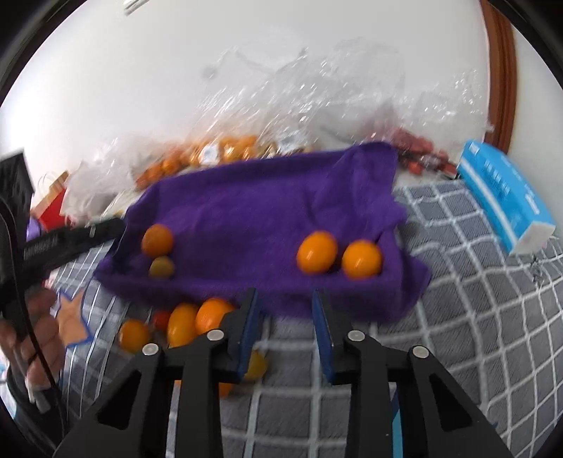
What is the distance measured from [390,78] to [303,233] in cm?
22.9

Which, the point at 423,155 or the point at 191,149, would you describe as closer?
the point at 423,155

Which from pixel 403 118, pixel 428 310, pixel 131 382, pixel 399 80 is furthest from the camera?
pixel 403 118

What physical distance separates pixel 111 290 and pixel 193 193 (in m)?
0.19

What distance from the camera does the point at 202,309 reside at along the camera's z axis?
146mm

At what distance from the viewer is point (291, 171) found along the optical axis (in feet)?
0.95

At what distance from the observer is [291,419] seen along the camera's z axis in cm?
10.9

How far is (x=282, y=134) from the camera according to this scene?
1.047 ft

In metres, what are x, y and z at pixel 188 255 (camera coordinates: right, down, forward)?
(-0.111, 0.017, 0.230)

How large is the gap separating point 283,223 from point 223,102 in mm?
284

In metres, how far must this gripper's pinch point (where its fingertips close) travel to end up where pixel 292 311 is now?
0.03

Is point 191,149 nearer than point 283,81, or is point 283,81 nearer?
point 283,81

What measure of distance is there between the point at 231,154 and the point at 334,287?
309 mm

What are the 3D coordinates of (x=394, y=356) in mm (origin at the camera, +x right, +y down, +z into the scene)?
(42, 44, 67)

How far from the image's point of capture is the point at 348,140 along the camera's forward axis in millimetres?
301

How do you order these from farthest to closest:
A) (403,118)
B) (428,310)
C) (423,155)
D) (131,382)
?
(403,118) → (423,155) → (428,310) → (131,382)

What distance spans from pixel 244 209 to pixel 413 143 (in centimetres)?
28.1

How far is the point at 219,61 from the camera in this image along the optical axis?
25.9 centimetres

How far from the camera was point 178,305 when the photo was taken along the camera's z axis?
0.17 m

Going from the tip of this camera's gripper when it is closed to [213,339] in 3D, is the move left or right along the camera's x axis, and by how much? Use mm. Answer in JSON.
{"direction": "left", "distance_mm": 28}

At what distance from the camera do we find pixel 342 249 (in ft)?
0.65

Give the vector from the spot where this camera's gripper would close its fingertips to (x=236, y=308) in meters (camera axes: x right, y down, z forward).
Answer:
(-0.039, 0.015, 0.029)

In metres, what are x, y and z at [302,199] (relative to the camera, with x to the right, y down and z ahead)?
(0.020, -0.049, 0.259)

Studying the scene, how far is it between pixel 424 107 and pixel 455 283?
332 mm

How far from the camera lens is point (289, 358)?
14.3 centimetres

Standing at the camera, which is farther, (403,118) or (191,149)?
(191,149)

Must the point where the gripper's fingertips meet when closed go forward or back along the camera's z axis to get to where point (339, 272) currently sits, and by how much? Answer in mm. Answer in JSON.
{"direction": "forward", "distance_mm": 49}
